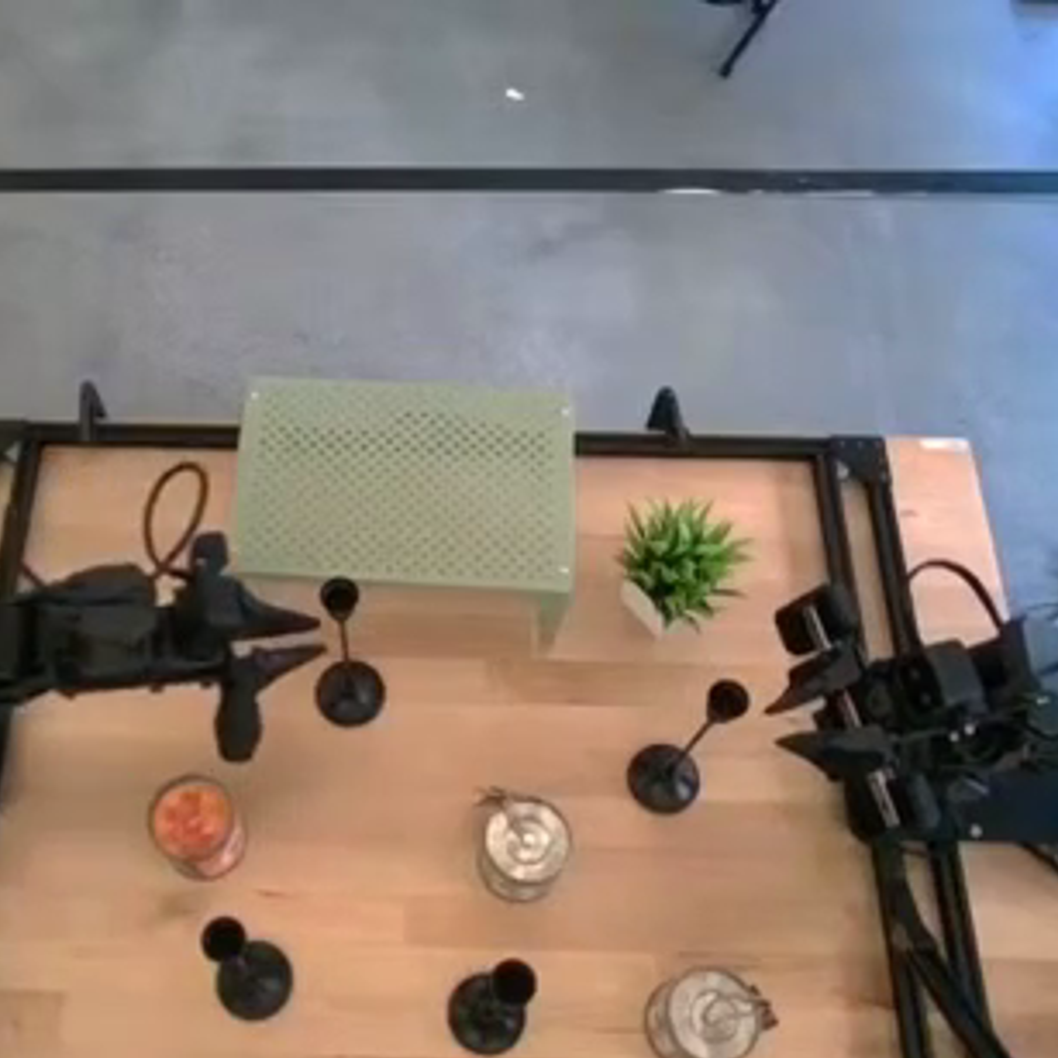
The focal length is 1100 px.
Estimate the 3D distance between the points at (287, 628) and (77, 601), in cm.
20.5
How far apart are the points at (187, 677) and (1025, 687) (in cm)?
61.9
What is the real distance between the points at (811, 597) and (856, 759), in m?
0.124
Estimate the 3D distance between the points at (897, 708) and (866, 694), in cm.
2.3
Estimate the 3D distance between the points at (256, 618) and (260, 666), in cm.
5.8
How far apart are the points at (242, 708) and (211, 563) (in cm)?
11.4
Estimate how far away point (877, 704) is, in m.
0.796
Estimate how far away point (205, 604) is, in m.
0.824
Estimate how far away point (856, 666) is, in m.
0.785
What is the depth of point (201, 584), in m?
0.831
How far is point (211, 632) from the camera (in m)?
0.824
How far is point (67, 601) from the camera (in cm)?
77.3
